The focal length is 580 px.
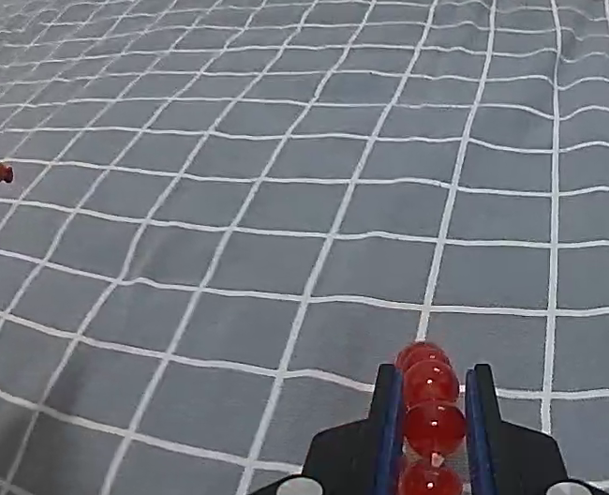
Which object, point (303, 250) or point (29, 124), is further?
point (29, 124)

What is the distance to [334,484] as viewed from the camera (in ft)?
0.264

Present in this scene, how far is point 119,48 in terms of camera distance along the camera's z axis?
463 mm

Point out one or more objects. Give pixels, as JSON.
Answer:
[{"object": "red bead bracelet", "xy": [428, 429]}]

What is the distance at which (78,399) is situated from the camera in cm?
22.0

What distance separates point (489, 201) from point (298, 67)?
0.599 ft

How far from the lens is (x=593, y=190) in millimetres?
256

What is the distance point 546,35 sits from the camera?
0.372 m

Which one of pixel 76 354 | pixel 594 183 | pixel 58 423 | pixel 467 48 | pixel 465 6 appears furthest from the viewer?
pixel 465 6

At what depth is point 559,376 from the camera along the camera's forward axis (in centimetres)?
19.1

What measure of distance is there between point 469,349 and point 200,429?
0.105 m

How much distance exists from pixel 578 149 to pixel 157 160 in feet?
0.778

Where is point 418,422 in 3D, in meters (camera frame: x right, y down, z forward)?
(0.022, 0.036, 0.114)

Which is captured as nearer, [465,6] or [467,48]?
[467,48]

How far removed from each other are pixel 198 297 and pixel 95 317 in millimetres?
51

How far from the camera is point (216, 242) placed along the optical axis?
0.272 meters

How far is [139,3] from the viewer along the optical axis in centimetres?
53.3

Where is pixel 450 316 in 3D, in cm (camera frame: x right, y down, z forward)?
(5.6, 2.7, 21.9)
